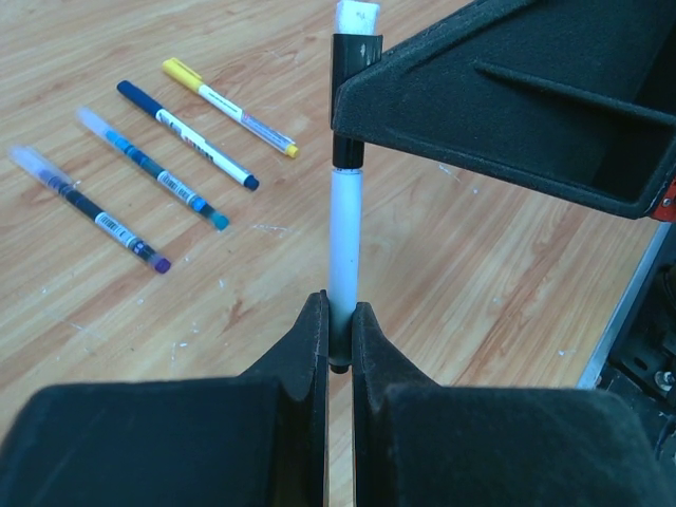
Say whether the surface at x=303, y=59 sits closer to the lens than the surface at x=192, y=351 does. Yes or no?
no
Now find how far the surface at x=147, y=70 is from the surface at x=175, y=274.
7.7 in
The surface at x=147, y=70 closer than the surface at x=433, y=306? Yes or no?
no
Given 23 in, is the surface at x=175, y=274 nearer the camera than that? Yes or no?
yes
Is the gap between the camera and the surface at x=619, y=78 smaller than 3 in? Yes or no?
no
